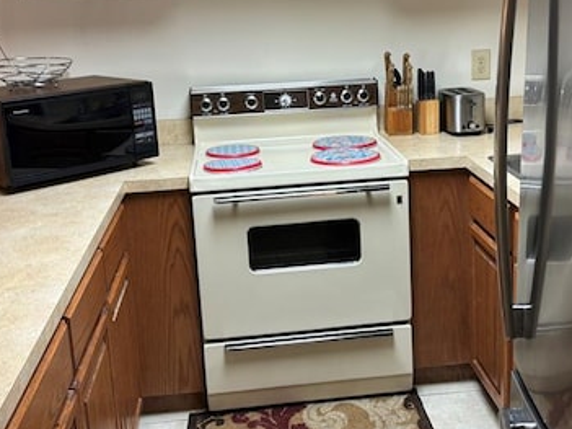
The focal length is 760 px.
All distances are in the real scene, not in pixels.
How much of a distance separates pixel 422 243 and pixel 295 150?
58 centimetres

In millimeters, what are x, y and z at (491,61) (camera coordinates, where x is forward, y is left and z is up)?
(2969, -822, 613)

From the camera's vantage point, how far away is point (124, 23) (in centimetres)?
285

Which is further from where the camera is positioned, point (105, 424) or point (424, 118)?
point (424, 118)

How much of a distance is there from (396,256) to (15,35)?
1607mm

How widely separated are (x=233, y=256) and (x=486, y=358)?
89 cm

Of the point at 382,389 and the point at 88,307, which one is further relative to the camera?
the point at 382,389

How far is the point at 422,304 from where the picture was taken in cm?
259

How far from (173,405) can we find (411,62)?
61.0 inches

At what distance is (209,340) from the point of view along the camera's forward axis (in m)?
2.53

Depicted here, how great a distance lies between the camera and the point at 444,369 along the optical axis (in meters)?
2.73

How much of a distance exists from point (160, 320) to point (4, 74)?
3.53 ft

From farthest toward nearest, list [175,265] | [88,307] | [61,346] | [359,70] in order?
[359,70], [175,265], [88,307], [61,346]

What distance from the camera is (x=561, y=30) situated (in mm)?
1093

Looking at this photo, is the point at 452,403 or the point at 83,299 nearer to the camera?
the point at 83,299

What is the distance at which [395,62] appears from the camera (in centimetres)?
296

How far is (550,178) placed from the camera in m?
1.15

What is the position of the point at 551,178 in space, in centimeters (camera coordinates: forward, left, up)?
(114, -41, 6)

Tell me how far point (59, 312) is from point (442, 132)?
5.85ft

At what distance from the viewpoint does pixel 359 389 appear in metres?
2.66

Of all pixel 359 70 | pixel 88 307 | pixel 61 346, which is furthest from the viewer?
pixel 359 70

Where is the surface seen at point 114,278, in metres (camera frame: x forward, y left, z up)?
(2.19, 0.48, -0.18)

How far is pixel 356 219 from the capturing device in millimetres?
2462
